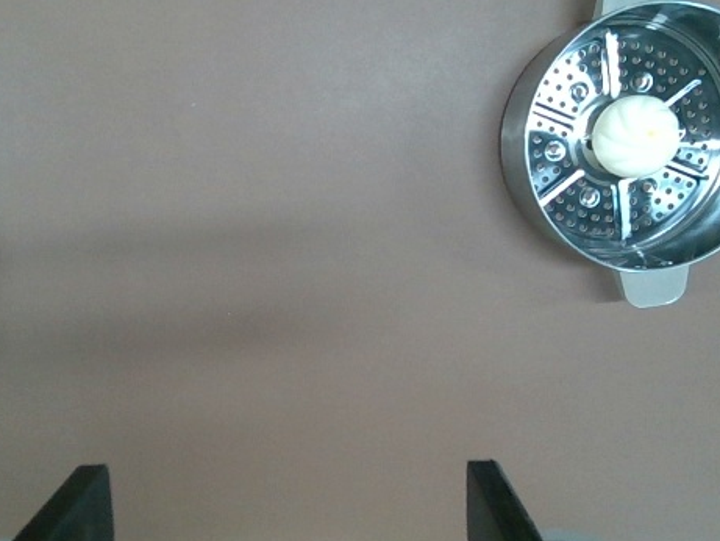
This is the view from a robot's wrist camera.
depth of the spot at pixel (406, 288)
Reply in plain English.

The picture puts the spot at pixel (406, 288) at a depth of 24.9 inches.

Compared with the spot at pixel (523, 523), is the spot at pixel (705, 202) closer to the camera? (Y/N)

N

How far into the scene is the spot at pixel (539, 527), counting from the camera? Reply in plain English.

The distance from the camera to the spot at pixel (539, 527) comes out to 27.5 inches.

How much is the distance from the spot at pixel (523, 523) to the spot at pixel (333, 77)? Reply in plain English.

The Euclidean distance from the spot at pixel (523, 523) to the spot at pixel (333, 77) measures 20.7 inches.

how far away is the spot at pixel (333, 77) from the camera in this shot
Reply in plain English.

The spot at pixel (333, 77) has a depth from the camera of 23.1 inches.

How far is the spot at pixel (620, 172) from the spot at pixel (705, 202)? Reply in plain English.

As the crow flies, the spot at pixel (620, 172) to the spot at pixel (705, 202) is 3.7 inches.

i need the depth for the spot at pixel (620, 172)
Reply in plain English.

Along the camera's viewing axis, the spot at pixel (620, 172) is 23.4 inches out.

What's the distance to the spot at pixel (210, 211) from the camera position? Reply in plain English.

By my estimate, the spot at pixel (210, 211) is 23.9 inches from the camera.

